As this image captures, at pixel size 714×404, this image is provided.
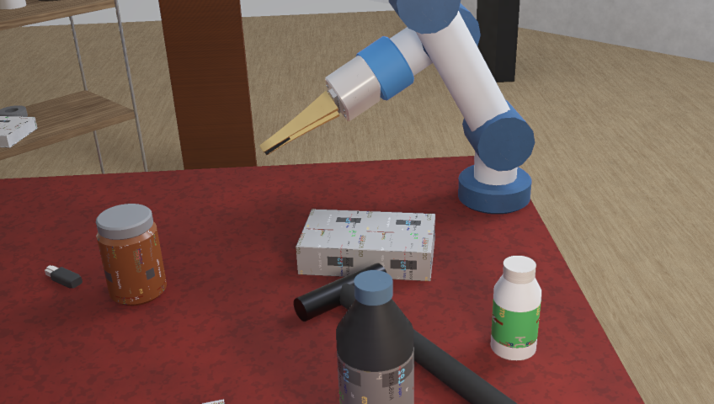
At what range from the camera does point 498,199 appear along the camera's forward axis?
98.8 centimetres

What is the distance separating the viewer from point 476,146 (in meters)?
0.963

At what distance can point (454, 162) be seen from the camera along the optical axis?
1.153 m

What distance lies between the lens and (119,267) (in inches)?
31.88

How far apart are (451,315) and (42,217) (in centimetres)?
59.3

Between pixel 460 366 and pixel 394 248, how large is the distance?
19.9 cm

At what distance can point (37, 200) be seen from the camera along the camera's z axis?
1.084 meters

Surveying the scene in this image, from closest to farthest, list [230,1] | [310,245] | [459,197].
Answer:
1. [310,245]
2. [459,197]
3. [230,1]

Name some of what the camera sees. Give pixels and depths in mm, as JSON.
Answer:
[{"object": "hammer", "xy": [422, 346], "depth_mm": 721}, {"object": "jar", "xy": [130, 254], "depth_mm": 804}, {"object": "box", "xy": [367, 243], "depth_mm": 868}, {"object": "plug", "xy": [64, 276], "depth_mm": 876}]

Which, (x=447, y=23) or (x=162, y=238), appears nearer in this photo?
(x=447, y=23)

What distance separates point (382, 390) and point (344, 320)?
0.205 feet

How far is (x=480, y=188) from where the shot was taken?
3.259 ft

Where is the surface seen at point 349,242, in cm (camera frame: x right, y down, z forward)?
(-0.9, 4.7, 87.1)

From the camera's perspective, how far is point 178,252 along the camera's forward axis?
94.2 cm

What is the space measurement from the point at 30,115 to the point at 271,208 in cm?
108.2

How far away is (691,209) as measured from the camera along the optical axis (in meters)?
2.478

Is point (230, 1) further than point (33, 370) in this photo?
Yes

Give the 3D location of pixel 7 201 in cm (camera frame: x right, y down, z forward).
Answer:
(-50.5, -0.1, 108.5)
